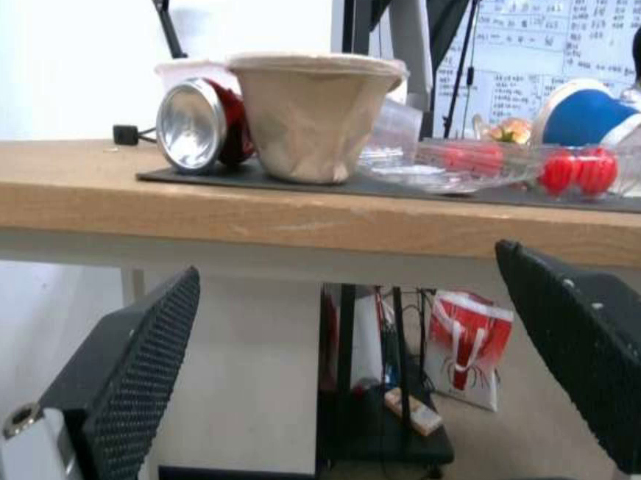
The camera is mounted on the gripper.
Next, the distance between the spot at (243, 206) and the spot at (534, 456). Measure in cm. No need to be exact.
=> 137 cm.
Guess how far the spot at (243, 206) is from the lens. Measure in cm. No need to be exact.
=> 21 cm.
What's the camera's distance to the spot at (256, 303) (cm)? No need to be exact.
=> 90 cm.
